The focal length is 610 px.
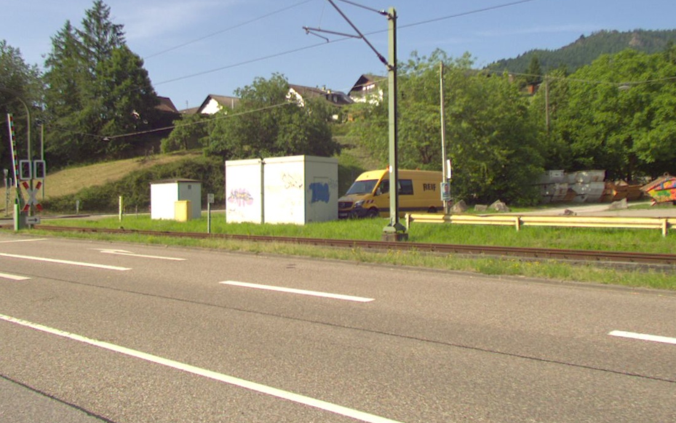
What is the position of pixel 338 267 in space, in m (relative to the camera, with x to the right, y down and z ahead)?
(-0.01, 1.12, 12.69)

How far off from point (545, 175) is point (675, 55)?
115 feet

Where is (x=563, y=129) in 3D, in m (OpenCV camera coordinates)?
(21.65, -7.74, 61.23)

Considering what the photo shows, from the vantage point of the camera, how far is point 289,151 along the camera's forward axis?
67853mm

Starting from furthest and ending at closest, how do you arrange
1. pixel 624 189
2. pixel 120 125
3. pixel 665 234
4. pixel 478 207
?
pixel 120 125, pixel 624 189, pixel 478 207, pixel 665 234

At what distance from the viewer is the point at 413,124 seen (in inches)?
1773

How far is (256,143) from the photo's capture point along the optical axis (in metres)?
70.3

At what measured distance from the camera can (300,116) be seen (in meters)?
71.7

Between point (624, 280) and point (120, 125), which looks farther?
point (120, 125)

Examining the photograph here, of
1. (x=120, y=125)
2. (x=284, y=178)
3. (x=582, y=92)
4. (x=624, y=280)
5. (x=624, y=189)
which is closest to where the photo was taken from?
(x=624, y=280)

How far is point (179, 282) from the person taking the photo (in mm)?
10615

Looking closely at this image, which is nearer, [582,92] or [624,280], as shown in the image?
[624,280]

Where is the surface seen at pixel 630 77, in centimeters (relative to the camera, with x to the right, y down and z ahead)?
(2831, -1274, 6219)

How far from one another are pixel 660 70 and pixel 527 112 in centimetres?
1784

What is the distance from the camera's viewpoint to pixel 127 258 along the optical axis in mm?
14988

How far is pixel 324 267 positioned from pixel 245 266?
5.65ft

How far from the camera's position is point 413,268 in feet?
38.5

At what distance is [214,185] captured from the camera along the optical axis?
6743 centimetres

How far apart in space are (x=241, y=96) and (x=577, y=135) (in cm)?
3564

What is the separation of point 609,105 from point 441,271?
5595 cm

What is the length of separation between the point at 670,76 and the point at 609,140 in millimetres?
8204

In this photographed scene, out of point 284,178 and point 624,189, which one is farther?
point 624,189

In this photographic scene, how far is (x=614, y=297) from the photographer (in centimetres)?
898
